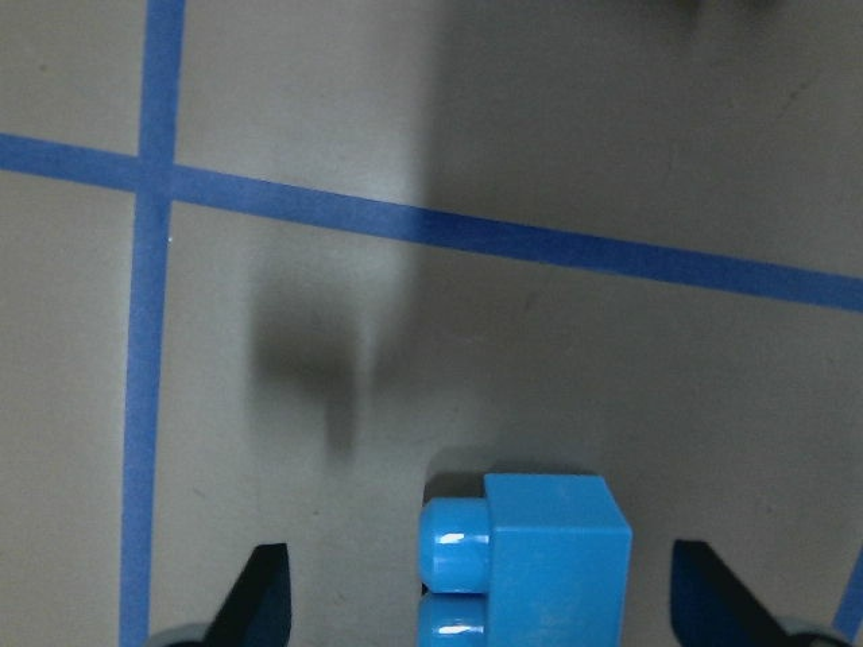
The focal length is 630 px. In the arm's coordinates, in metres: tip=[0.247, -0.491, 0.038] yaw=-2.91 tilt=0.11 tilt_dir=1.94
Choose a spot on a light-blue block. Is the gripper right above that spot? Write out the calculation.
Light-blue block: at (546, 556)
Where the gripper would land: (477, 508)
Gap right in the picture ≈ 0.019 m
Gap up in the picture ≈ -0.010 m
Picture right, in the arm's axes = (cos(yaw), sin(yaw)) = (cos(-2.91), sin(-2.91)) = (-0.973, -0.230)
Picture up, in the arm's axes = (-sin(yaw), cos(yaw)) = (0.230, -0.973)
Move = gap right × picture right + gap up × picture up = 0.019 × (-0.973, -0.230) + (-0.010) × (0.230, -0.973) = (-0.021, 0.005) m
New position = tip + move = (0.247, -0.491) + (-0.021, 0.005) = (0.226, -0.486) m
Length of the move = √((-0.021)² + 0.005²) = 0.022 m
Lined up (within 0.02 m)? 0.022 ≥ 0.02, so no
